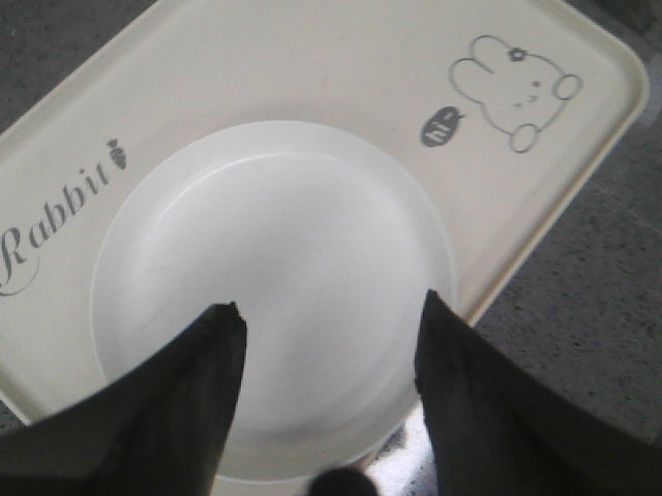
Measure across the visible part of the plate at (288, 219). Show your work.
Real size ≈ 17.9 cm
Edge pixels: (145, 178), (410, 408)
Size in pixels = √((410 − 145)² + (408 − 178)²) = 351 px
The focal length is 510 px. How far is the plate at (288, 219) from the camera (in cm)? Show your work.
Distance = focal length × real size / size in pixels = 510 × 17.9 / 351 = 26.0 cm
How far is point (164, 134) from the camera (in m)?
0.299
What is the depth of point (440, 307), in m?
0.116
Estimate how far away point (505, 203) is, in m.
0.296
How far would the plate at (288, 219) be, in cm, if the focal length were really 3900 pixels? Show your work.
Distance = focal length × real size / size in pixels = 3900 × 17.9 / 351 = 198.9 cm
